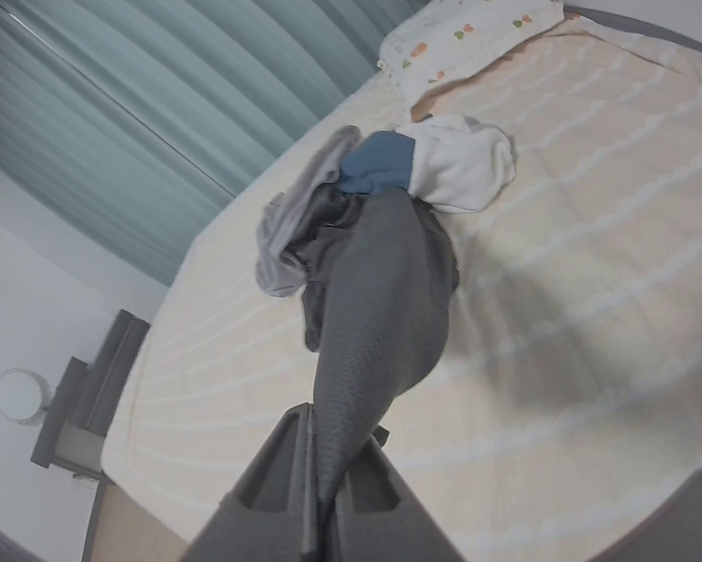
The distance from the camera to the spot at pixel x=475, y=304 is 282 mm.
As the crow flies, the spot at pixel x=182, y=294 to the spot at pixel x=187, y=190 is 1030 mm.
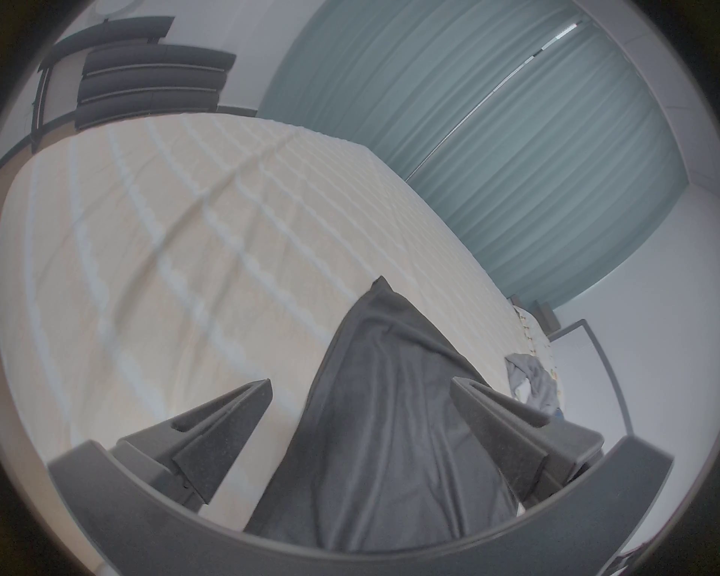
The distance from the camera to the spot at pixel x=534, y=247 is 1155 mm.
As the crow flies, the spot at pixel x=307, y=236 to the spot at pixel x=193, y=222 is 149 mm.
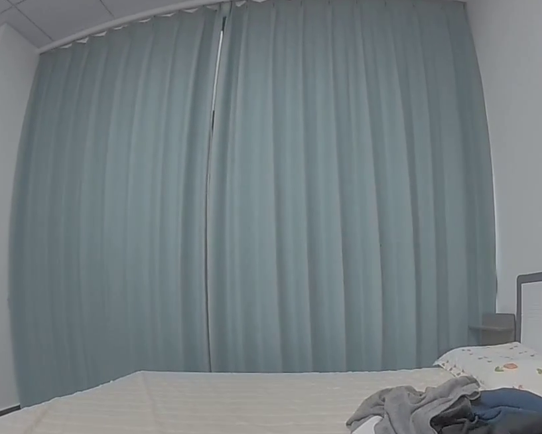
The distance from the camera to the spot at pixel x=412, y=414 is 588 mm.
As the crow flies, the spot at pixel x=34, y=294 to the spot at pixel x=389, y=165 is 2496 mm.
